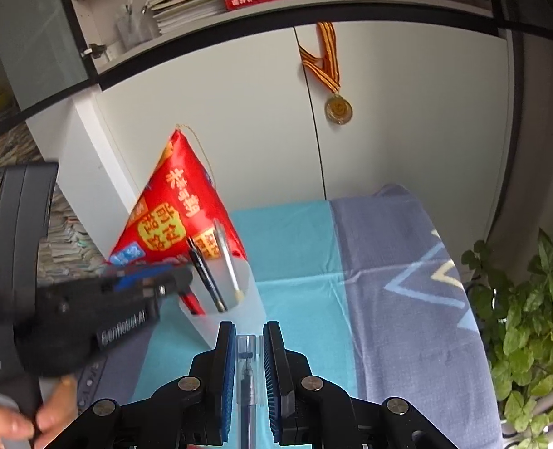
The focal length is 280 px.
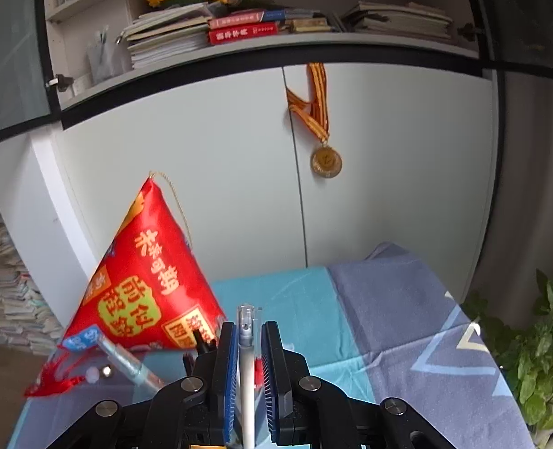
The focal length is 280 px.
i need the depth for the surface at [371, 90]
0.50m
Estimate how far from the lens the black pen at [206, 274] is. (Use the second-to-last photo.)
0.26m
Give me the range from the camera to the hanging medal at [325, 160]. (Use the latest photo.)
0.54m
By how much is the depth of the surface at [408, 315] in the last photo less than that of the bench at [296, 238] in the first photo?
0.12m
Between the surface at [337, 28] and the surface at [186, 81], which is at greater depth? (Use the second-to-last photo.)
The surface at [186, 81]
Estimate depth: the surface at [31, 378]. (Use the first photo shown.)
0.08m
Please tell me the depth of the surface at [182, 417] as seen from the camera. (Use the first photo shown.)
0.06m
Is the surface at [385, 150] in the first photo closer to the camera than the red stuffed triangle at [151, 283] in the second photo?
Nope
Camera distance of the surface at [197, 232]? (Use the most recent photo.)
0.61m
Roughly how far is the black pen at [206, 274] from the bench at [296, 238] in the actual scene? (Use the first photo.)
0.20m
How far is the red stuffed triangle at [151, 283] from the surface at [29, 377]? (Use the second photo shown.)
1.23m
